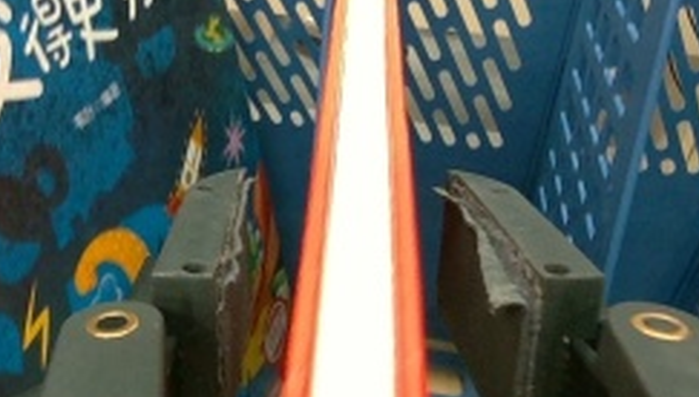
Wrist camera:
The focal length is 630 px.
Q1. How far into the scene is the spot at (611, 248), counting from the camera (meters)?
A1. 0.174 meters

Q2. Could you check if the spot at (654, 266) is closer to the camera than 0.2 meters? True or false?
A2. false

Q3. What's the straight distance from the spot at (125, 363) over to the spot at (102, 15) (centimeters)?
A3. 13.9 centimeters

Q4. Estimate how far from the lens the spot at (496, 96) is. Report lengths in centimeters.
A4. 27.4 centimeters

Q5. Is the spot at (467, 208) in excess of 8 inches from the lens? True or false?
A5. false

